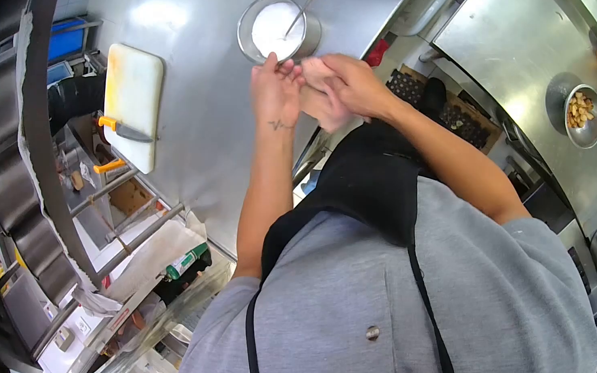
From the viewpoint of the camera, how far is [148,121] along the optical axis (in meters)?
0.631

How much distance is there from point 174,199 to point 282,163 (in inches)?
22.57

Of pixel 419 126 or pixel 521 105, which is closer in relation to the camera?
pixel 419 126

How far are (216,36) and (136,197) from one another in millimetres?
1873

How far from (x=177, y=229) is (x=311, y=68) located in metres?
0.550

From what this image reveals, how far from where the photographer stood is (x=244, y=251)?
0.358 meters

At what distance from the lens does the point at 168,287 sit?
73.56 inches

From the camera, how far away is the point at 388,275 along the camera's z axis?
0.591 ft

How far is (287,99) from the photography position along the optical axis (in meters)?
0.335

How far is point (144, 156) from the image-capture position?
2.277ft

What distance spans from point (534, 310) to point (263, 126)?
356 millimetres

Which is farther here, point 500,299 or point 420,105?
point 420,105

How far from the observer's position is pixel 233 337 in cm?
19.6

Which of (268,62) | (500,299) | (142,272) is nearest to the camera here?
(500,299)

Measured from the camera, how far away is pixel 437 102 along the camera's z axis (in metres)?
1.030

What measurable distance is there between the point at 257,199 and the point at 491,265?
298 mm

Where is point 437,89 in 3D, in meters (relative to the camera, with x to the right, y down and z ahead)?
(0.664, -0.494, 1.008)

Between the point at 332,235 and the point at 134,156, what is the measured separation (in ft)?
2.512

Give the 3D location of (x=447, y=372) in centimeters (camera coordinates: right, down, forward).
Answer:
(9.4, 12.0, 10.4)

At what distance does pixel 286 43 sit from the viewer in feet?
1.211

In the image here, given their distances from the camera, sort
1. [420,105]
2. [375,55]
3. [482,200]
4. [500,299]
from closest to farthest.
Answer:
[500,299], [482,200], [375,55], [420,105]

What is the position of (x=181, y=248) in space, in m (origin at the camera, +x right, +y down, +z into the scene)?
(-0.325, 0.161, 0.614)

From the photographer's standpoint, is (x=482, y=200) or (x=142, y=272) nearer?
(x=482, y=200)
